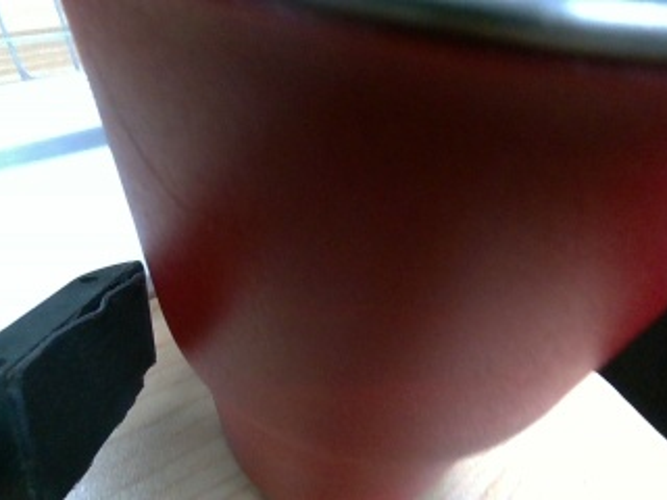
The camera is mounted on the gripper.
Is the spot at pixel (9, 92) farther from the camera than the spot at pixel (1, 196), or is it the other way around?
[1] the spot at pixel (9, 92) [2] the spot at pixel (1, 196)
[1] the spot at pixel (9, 92)
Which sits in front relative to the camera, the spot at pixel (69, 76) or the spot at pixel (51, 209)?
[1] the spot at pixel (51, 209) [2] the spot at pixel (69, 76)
[1] the spot at pixel (51, 209)
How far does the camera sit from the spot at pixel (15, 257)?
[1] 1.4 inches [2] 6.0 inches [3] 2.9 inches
[2] 6.0 inches
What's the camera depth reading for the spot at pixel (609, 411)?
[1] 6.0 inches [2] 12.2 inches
[1] 6.0 inches
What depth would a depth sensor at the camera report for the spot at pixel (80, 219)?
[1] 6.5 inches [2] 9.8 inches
[1] 6.5 inches
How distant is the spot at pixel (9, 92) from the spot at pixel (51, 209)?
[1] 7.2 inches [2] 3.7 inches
[2] 3.7 inches
